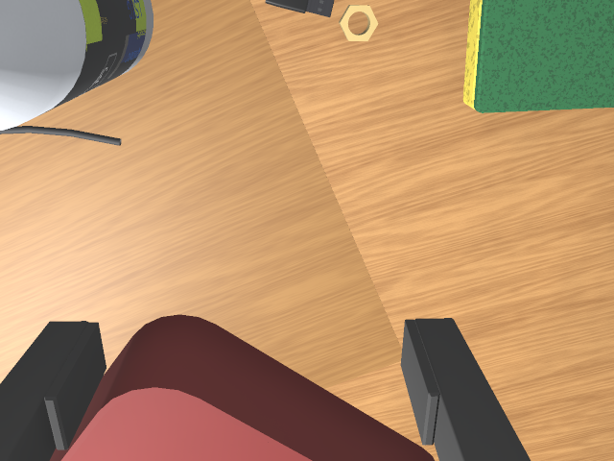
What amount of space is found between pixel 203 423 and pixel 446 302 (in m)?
0.175

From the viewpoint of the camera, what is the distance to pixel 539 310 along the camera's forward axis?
13.44 inches

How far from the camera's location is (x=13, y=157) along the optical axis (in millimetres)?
294

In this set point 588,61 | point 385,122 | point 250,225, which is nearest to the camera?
point 588,61

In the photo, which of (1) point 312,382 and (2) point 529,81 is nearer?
(2) point 529,81

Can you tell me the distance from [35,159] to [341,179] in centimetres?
16.4

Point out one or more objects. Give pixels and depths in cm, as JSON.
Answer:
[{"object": "bottle", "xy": [65, 50], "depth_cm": 16.6}, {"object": "sponge", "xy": [539, 55], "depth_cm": 25.7}, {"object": "nut", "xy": [368, 29], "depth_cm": 26.6}]

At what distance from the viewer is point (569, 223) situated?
0.319 m

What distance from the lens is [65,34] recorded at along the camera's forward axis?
16.4 cm

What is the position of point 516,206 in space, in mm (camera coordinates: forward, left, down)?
(314, -118, -14)

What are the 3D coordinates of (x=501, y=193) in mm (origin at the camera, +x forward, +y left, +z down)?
(310, -109, -21)

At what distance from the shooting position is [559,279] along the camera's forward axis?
33.3 cm

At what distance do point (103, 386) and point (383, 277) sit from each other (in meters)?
0.174

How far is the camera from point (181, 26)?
10.66 inches

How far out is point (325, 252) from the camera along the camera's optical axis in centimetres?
32.1

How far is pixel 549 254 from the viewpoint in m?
0.326

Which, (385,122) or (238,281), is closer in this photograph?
(385,122)

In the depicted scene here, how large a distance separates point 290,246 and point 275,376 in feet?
0.266
